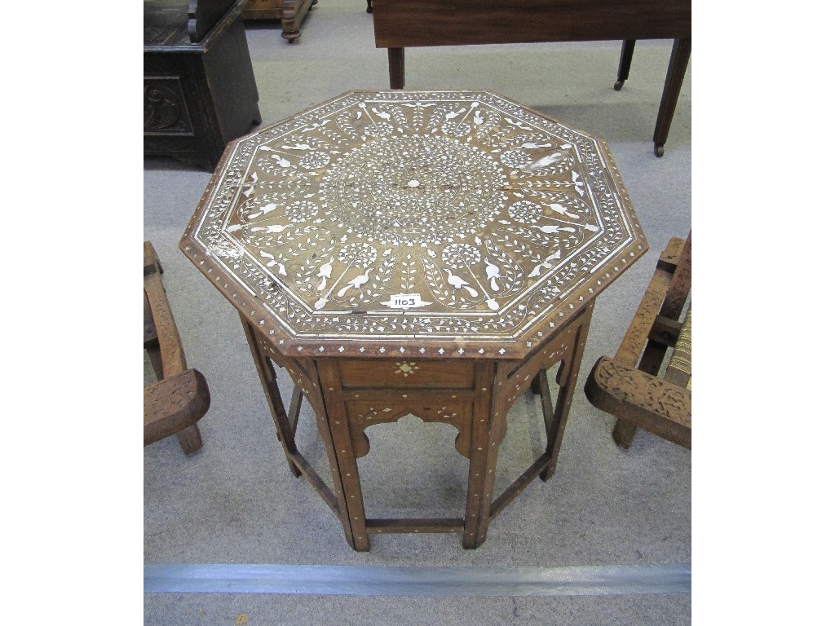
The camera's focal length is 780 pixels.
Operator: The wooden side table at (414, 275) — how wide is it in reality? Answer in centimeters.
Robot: 62.1 cm.
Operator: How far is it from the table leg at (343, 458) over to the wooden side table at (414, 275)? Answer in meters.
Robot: 0.319 m.
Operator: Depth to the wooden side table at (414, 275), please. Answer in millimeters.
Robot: 1077 mm.
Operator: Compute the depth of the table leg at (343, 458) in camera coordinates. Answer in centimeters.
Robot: 119.1 cm.
